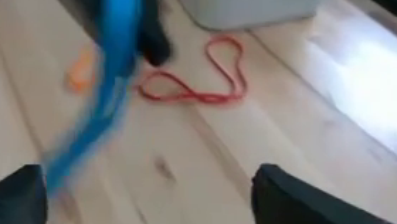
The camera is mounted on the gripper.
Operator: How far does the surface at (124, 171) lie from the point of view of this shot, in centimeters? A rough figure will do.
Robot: Approx. 30 centimeters.
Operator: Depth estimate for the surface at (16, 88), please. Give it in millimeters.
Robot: Approx. 342 millimeters.
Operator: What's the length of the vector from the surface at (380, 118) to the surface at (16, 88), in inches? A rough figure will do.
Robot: Approx. 11 inches.
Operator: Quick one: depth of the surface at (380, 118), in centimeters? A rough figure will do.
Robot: Approx. 36 centimeters.
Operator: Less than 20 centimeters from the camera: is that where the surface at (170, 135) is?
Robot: No.
